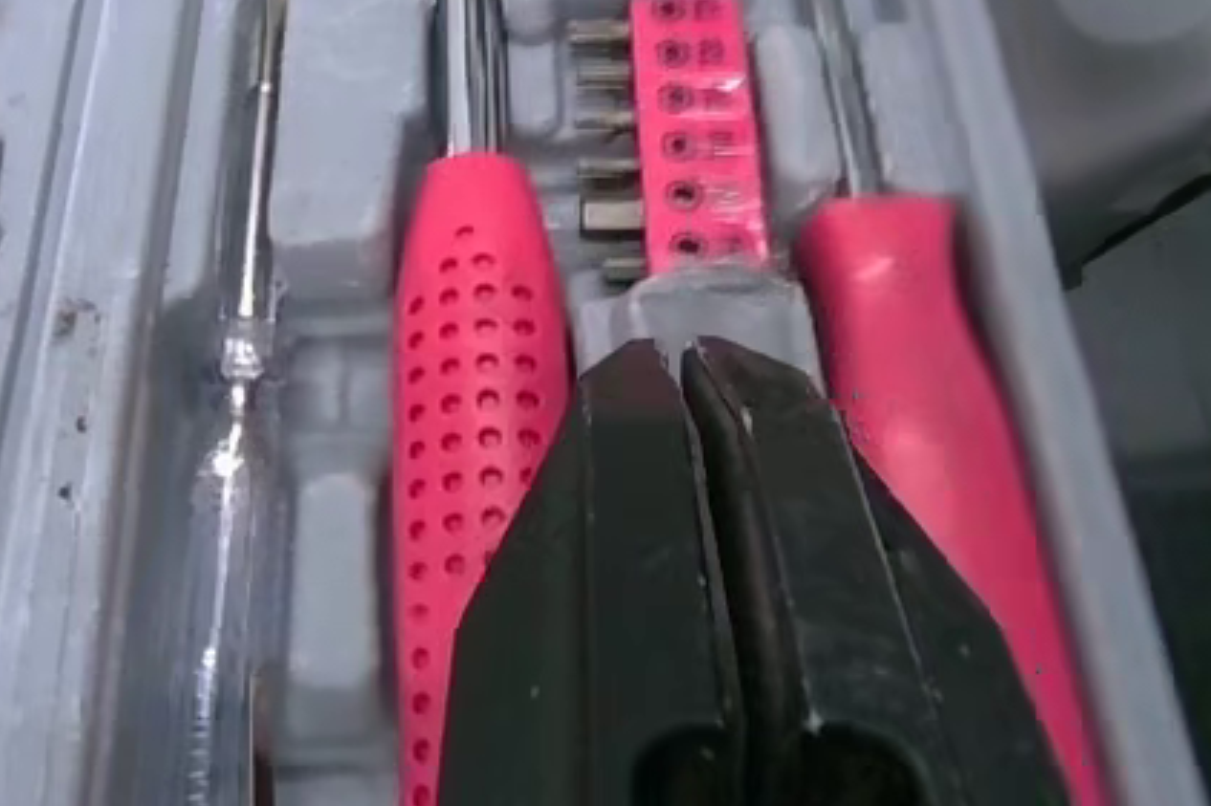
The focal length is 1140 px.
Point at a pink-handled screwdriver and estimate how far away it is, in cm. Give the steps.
Pixel: (916, 397)
Opposite edges: (824, 359), (971, 320)
Apparent size = sqrt((971 - 824)**2 + (359 - 320)**2) = 152 px
True size ~ 1.9 cm
Distance = focal length * true size / apparent size = 1140 * 1.9 / 152 = 14.2 cm
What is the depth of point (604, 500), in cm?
7.0
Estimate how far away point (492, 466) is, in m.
0.126
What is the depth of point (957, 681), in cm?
6.0
